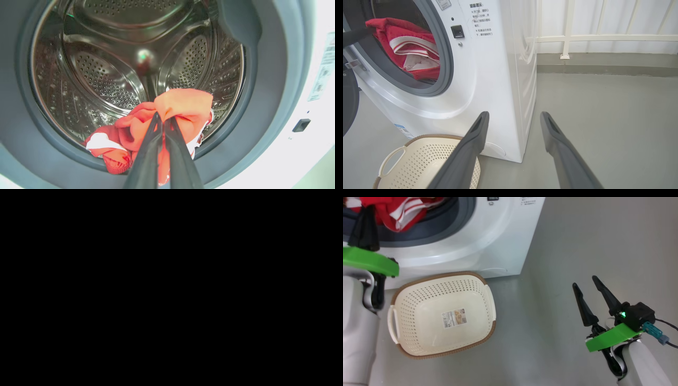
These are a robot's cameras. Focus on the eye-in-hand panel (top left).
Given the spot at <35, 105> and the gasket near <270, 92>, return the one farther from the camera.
It's the spot at <35, 105>.
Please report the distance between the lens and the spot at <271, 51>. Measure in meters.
Somewhere near 0.123 m.
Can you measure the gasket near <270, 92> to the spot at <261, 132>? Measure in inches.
approx 2.1 in
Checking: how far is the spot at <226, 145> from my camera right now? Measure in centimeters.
Around 20.3 cm.
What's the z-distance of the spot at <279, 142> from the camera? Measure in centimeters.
About 17.4 cm from the camera.
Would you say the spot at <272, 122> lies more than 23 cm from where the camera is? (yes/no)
no
